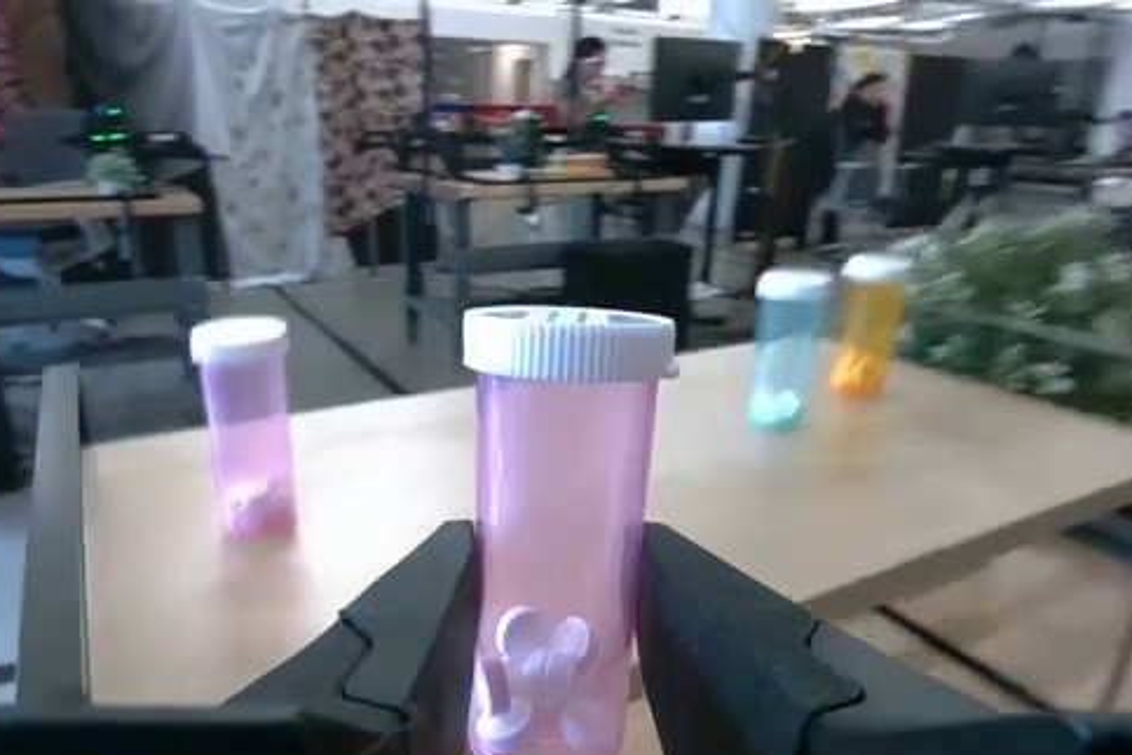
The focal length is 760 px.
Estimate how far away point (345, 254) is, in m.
4.833
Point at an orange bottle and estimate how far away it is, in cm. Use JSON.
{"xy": [870, 322], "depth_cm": 34.1}
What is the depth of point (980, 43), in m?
4.644
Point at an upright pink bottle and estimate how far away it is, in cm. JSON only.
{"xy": [561, 540], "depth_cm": 9.6}
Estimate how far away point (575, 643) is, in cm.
9.9
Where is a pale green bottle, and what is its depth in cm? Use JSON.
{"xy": [790, 348], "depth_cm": 29.0}
